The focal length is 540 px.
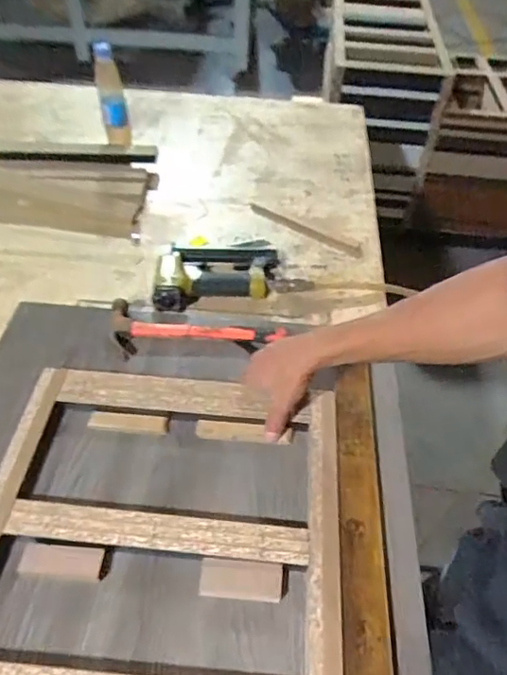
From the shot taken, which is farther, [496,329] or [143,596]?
[143,596]

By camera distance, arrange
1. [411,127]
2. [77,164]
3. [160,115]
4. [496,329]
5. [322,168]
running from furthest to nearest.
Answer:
[411,127], [160,115], [322,168], [77,164], [496,329]

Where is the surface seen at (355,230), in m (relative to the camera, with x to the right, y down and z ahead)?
(0.186, -0.196, 0.980)

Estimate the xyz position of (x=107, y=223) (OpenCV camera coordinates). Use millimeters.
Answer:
(-260, -203, 957)

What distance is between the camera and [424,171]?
1993mm

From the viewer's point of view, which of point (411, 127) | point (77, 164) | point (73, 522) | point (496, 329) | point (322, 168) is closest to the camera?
point (496, 329)

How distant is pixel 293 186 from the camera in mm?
1080

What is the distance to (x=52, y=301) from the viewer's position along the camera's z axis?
808 mm

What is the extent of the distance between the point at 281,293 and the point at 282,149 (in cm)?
49.9

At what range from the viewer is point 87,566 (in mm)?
530

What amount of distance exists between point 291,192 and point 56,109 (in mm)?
557

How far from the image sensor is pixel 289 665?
49.3cm

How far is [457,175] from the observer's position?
2011mm

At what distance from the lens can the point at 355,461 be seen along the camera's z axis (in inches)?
24.36

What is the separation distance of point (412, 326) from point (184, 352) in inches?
13.53

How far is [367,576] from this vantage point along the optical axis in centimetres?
53.7

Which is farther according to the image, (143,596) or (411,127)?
(411,127)

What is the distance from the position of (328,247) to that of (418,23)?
1.724 metres

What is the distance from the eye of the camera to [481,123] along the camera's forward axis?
1.930 m

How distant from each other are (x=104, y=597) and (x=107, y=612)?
0.014 metres

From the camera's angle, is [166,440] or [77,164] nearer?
[166,440]

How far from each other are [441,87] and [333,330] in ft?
5.592

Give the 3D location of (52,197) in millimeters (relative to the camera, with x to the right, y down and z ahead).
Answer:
(-357, -249, 953)
